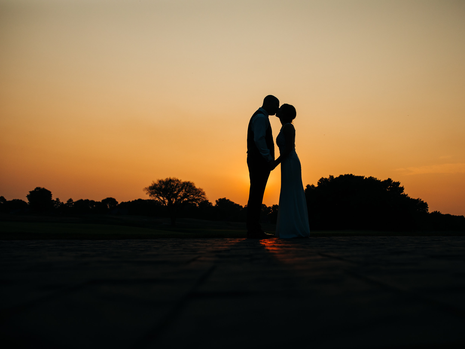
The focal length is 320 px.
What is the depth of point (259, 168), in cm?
408.1
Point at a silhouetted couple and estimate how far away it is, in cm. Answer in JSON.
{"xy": [266, 164], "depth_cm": 408.5}
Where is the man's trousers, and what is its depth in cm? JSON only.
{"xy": [256, 191], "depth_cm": 408.8}
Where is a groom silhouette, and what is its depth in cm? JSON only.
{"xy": [259, 163], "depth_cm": 407.3}
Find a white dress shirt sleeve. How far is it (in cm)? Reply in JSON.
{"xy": [260, 135], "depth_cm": 399.5}
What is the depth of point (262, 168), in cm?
408.8
